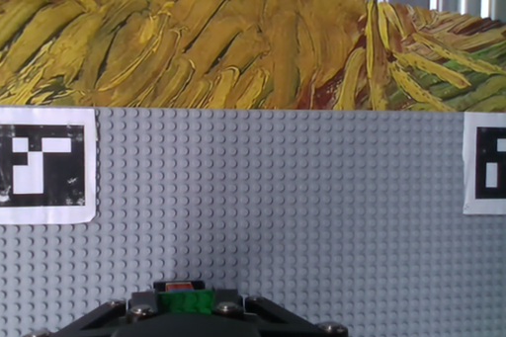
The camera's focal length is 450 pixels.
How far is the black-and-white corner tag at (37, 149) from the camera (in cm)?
27.5
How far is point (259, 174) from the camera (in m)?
0.29
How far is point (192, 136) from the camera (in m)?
0.28
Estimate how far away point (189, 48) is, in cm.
28.5
